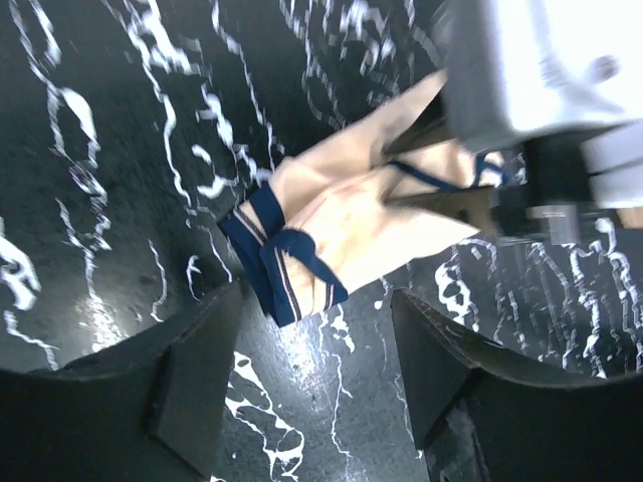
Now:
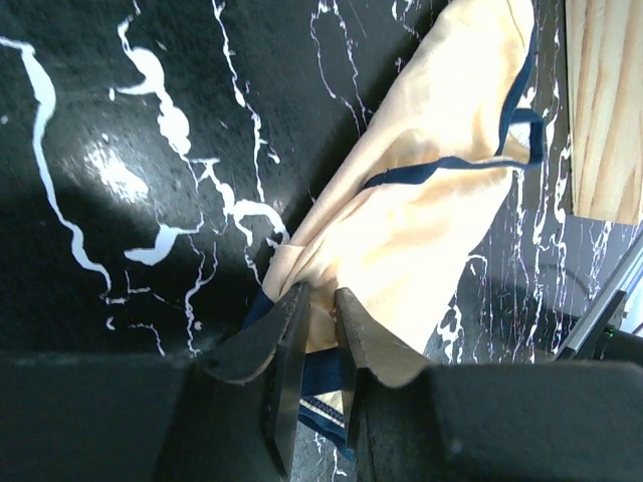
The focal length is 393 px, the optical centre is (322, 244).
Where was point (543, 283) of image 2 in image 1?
[593, 290]
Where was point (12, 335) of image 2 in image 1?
[148, 219]
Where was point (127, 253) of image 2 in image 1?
[199, 190]
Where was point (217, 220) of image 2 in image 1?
[246, 180]
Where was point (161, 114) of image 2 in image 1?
[219, 126]
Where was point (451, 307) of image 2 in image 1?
[454, 282]
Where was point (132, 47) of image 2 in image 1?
[207, 98]
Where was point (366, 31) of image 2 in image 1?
[341, 82]
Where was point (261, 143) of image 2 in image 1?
[272, 142]
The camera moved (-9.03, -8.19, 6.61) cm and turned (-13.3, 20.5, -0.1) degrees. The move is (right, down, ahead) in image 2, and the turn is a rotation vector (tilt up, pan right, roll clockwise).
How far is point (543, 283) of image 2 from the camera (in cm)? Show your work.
Match in image 1: (593, 290)
Lens distortion: small
With the camera's turn undone = (593, 290) rotated by (13.3, -20.5, 0.1) degrees = (420, 198)
Disparity in x = 420 - 543 = -123 px
Pixels from centre = 420 - 322 = 98 px
Depth = (focal length × move right - pixels from centre × move ahead) / disparity = (393 × (-9.03) - 98 × 6.61) / (-123) = (-3548.79 - 647.78) / (-123) = -4196.57 / (-123) = 34.1 cm
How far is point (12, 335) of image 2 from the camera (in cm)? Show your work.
Match in image 1: (148, 219)
Lens distortion: small
With the camera's turn undone = (148, 219) rotated by (13.3, -20.5, 0.1) degrees = (-80, 101)
Disparity in y = 101 - 335 = -234 px
Pixels from centre = 101 - 244 = -143 px
Depth = (focal length × move down - pixels from centre × move ahead) / disparity = (393 × (-8.19) - (-143) × 6.61) / (-234) = (-3218.67 - (-945.23)) / (-234) = -2273.44 / (-234) = 9.7 cm
